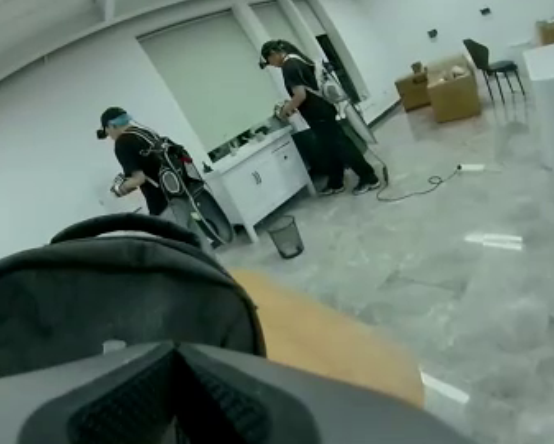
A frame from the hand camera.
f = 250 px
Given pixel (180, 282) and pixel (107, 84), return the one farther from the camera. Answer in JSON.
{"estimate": "pixel (107, 84)"}
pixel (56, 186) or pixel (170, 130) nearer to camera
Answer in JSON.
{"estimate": "pixel (56, 186)"}
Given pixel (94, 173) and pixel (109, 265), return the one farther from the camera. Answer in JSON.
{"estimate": "pixel (94, 173)"}
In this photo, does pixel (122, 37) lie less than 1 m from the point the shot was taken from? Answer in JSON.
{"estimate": false}
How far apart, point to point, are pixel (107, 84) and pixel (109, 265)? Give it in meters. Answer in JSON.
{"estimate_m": 2.53}
